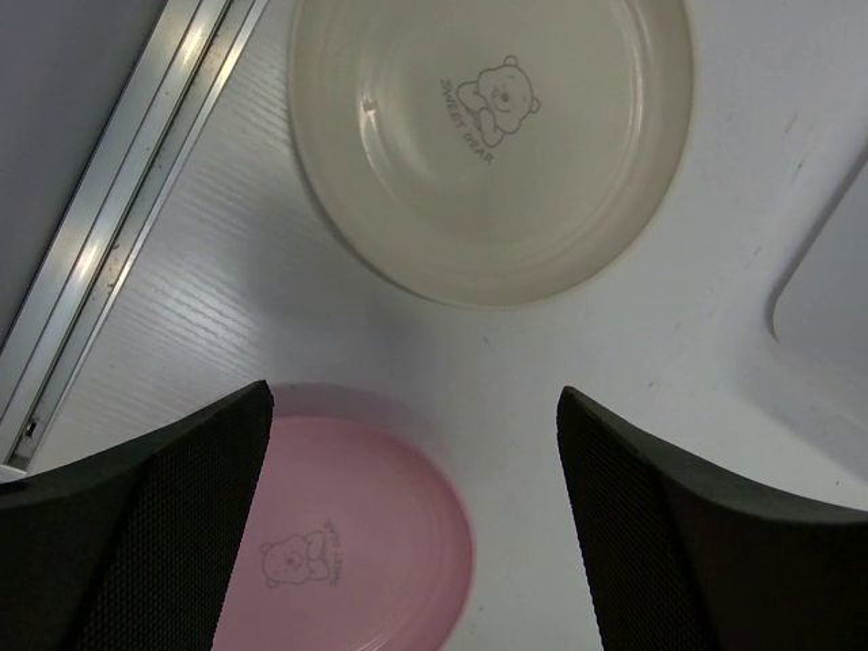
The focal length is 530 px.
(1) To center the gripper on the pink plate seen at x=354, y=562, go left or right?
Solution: Left.
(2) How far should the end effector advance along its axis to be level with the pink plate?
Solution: 0.3 inches.
